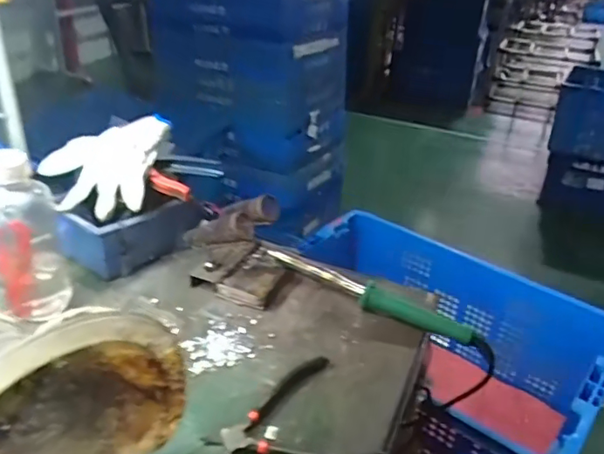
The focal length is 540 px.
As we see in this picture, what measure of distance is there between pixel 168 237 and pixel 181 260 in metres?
0.036

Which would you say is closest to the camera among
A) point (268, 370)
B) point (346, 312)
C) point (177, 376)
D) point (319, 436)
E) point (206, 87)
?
point (177, 376)

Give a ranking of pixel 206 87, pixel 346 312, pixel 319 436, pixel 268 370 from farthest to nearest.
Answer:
1. pixel 206 87
2. pixel 346 312
3. pixel 268 370
4. pixel 319 436

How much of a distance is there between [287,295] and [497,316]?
655mm

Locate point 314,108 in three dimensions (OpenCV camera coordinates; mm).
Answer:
(43, -402, 1837)

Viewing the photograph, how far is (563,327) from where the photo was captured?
1108mm

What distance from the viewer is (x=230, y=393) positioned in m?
0.526

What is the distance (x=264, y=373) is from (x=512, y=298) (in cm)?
74.0

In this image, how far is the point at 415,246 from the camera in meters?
1.187

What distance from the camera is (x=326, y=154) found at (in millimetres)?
1899

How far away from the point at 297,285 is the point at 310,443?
22.2 cm

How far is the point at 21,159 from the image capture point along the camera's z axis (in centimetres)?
54.4

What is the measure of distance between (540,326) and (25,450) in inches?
39.19

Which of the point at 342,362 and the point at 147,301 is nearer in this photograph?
the point at 342,362

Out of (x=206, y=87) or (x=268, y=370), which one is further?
(x=206, y=87)

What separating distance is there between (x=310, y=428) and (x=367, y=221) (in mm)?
764

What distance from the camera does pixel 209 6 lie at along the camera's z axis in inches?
63.23

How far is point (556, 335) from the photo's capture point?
1117 mm

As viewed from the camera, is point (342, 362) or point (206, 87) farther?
point (206, 87)

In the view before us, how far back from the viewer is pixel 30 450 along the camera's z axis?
16.99 inches

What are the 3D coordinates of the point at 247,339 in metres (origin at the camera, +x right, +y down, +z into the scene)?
(-0.060, 0.122, 0.590)

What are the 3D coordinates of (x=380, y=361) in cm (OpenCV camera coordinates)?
(8.3, 14.2, 56.8)

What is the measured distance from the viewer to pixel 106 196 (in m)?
0.663
